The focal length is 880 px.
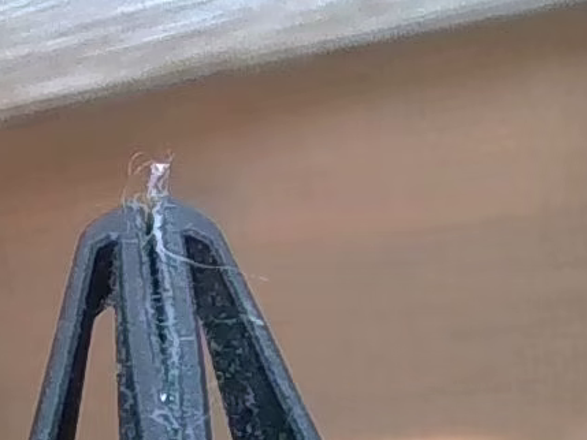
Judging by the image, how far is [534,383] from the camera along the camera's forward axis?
0.963ft

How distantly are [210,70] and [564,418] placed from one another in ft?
0.503

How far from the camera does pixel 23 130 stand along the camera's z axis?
27.8 cm

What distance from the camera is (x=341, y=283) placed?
288 mm

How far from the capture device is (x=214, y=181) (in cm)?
27.9

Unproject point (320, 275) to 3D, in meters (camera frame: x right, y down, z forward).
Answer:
(0.007, 0.018, 0.288)

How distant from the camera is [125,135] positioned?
0.275 meters

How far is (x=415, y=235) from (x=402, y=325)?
0.101 ft

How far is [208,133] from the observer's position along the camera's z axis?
27.3cm

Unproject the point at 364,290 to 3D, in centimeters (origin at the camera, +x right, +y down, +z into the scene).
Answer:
(2.0, 2.2, 28.8)

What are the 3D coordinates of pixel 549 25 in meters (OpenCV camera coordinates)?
(0.063, -0.050, 0.254)

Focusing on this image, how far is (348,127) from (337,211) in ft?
0.086

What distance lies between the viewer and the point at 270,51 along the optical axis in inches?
10.08

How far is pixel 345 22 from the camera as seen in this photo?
0.820 ft

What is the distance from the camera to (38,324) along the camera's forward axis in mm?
307
